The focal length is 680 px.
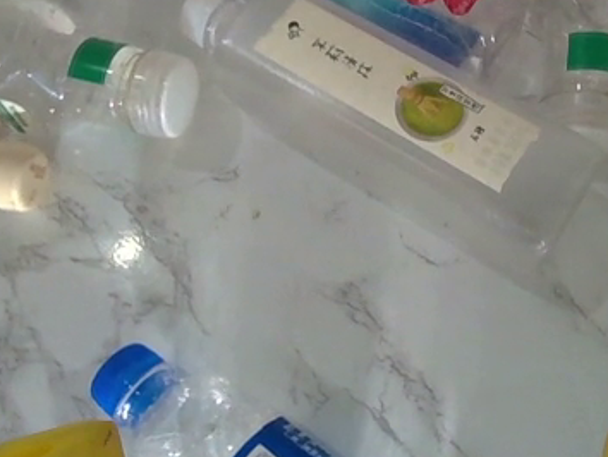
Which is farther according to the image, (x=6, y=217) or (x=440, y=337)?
(x=6, y=217)

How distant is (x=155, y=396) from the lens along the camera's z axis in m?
0.29

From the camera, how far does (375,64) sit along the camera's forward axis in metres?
0.28

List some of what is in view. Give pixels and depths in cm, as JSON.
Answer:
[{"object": "marble table", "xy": [375, 298], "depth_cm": 31.1}]

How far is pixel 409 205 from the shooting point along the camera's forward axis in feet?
1.04

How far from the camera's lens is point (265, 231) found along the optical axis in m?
0.33

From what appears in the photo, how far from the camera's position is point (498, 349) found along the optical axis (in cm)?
29.6

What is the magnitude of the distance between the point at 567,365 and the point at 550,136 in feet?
0.33

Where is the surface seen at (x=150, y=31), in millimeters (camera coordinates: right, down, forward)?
(-84, -108, 373)

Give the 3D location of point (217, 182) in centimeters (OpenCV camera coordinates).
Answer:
(-4.2, -2.3, 34.0)

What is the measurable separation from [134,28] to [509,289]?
0.24 m

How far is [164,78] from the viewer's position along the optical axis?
0.31 m

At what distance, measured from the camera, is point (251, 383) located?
0.31 meters

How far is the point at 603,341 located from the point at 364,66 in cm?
16.0

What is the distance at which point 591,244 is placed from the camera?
0.30 m

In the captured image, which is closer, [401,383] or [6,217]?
[401,383]

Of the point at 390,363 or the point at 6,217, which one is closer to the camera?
the point at 390,363

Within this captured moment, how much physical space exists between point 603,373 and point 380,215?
12.2cm
